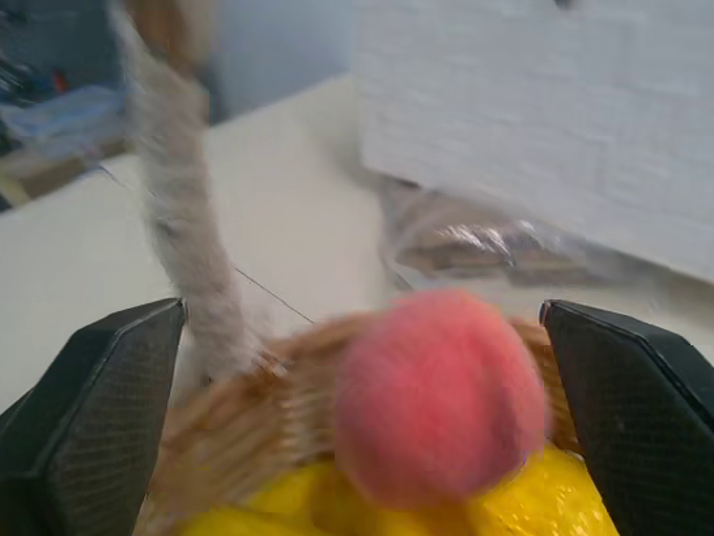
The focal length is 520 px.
**Question:** What depth would a depth sensor at the camera report for the pink peach seen at (438, 396)?
**Answer:** 121 mm

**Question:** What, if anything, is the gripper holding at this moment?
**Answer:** The gripper does not appear to be holding anything, although a round object is situated between its open fingers.

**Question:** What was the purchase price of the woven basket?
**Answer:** The price of the woven basket cannot be determined from the photo.

**Question:** What depth does the camera see the surface at (514, 109) at?
**Answer:** 322 mm

**Question:** Are the camera and the surface at (185, 89) more than 50 mm apart? Answer yes or no.
**Answer:** yes

**Question:** How far apart, point to point, are the surface at (477, 477) and the pink peach seen at (438, 396)?
**Answer:** 23 mm

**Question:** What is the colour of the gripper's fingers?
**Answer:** The gripper's fingers are black or dark grey.

